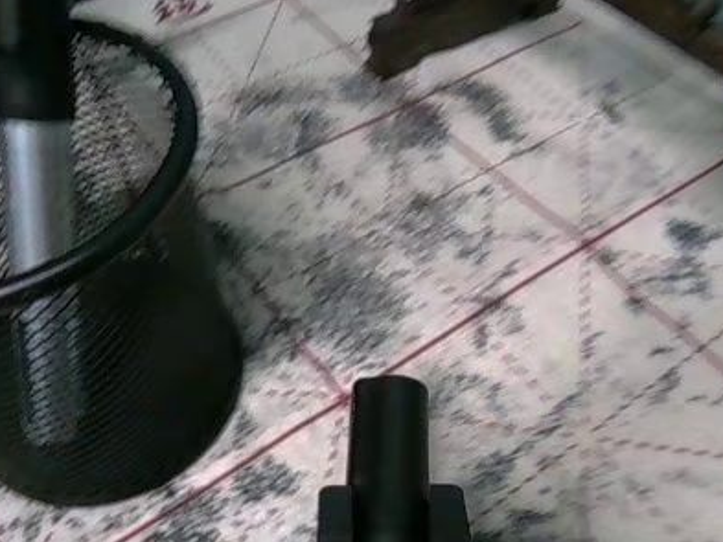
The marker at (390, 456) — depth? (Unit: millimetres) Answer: 165
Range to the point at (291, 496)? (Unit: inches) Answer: 7.9
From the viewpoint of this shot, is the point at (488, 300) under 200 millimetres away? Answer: No
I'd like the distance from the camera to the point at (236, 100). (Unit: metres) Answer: 0.306
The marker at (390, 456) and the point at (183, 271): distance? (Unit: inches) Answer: 2.5
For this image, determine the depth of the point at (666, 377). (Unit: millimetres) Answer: 221
